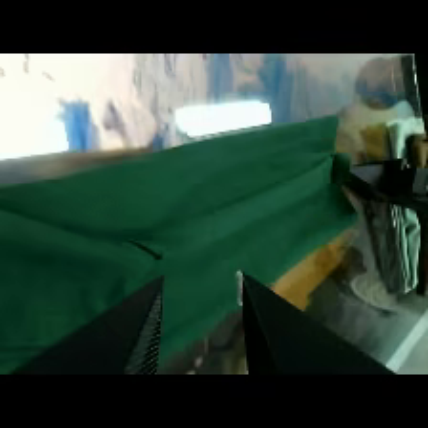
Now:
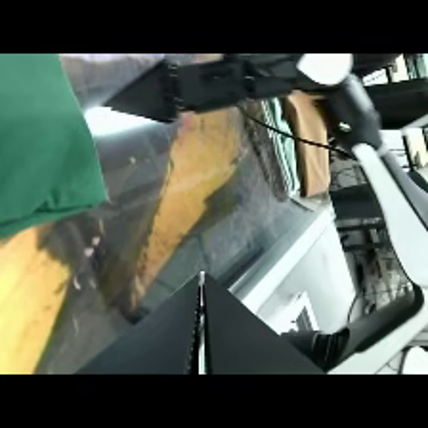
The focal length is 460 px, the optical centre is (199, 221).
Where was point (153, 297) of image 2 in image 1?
out of view
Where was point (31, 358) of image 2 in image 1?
out of view
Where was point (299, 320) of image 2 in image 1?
out of view
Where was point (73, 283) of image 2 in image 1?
out of view
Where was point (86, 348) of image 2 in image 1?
out of view
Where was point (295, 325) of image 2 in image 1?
out of view
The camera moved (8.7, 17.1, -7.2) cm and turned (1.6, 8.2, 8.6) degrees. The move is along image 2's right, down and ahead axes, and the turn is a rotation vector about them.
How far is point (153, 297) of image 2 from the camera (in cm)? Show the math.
Match in image 1: out of view, so can't triangulate
Estimated depth ≈ 61.4 cm
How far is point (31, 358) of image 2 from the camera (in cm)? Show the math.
Match in image 1: out of view, so can't triangulate
Estimated depth ≈ 45.4 cm
